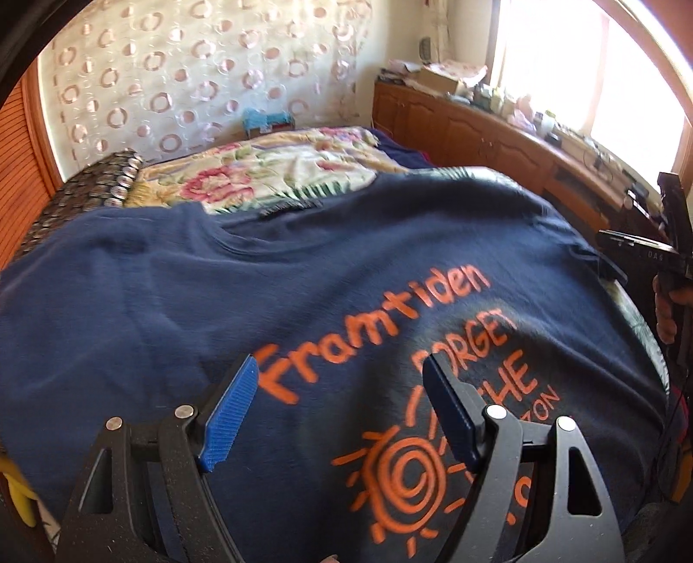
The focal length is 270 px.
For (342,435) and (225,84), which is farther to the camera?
(225,84)

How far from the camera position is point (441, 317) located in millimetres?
166

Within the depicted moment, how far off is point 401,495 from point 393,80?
6.983 ft

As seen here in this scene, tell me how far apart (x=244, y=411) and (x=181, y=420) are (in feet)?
0.10

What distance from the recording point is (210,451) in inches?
2.40

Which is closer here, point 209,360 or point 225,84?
point 209,360

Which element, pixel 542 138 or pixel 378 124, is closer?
pixel 542 138

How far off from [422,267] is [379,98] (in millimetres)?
2031

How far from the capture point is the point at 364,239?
209mm

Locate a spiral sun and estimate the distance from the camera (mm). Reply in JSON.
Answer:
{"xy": [406, 479], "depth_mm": 104}

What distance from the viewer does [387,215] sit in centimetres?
23.3

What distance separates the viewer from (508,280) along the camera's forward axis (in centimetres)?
19.5

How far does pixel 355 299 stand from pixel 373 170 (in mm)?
798

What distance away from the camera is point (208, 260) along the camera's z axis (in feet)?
0.57

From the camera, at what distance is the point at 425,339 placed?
154 mm

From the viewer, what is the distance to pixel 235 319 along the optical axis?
0.467ft

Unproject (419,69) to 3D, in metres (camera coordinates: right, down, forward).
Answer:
(0.520, -1.454, 1.241)

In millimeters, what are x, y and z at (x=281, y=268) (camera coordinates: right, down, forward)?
(-41, -16, 183)
